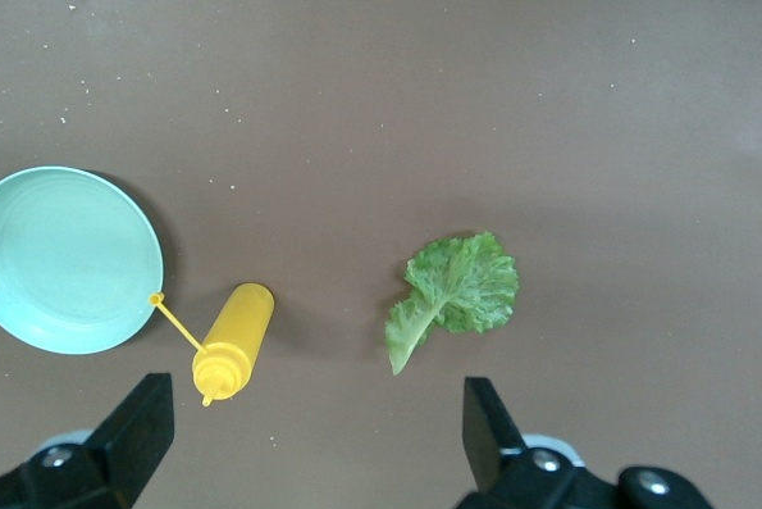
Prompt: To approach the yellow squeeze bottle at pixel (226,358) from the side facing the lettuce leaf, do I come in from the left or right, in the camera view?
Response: right

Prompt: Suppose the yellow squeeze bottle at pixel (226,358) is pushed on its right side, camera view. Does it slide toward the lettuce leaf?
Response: no

